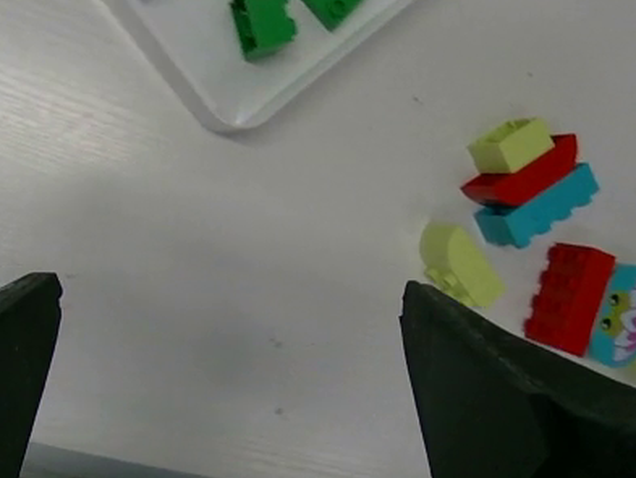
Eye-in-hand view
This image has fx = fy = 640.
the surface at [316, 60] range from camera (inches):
13.7
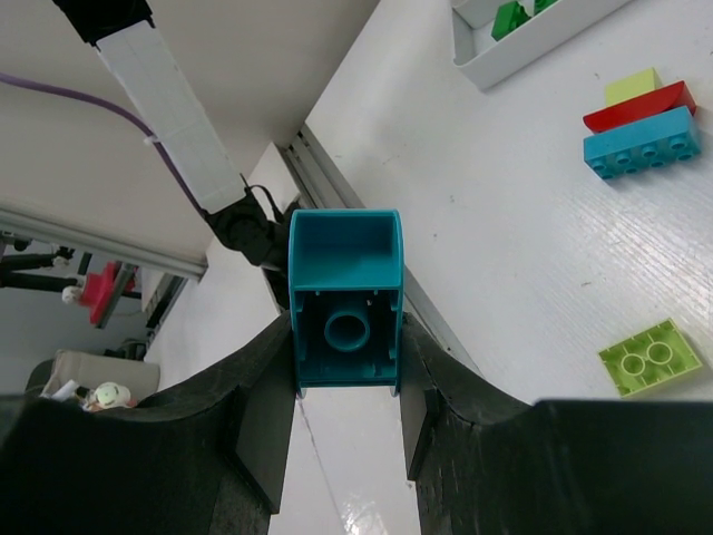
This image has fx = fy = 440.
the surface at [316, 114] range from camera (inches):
28.4
